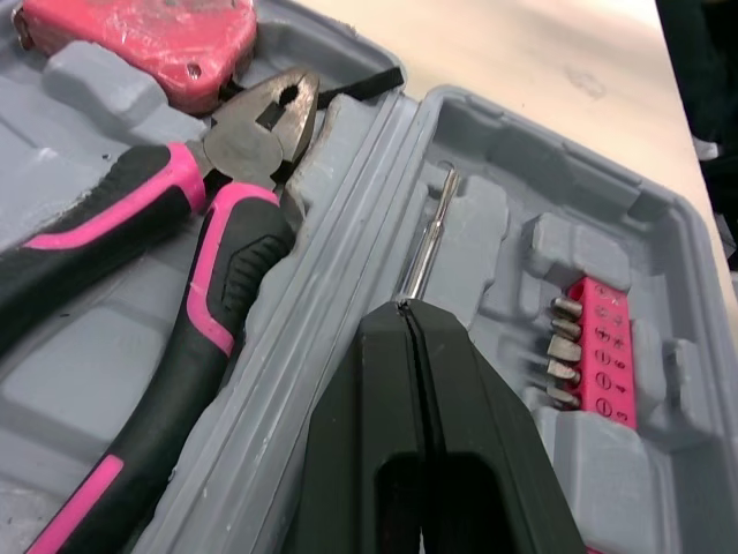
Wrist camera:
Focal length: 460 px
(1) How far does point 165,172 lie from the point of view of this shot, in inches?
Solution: 4.4 in.
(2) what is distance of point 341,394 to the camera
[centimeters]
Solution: 7.6 cm.
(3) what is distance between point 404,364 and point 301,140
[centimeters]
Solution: 8.9 cm.
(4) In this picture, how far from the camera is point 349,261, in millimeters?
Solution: 117 mm.
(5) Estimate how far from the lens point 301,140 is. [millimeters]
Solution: 138 mm.
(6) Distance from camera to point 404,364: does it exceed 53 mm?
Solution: Yes.
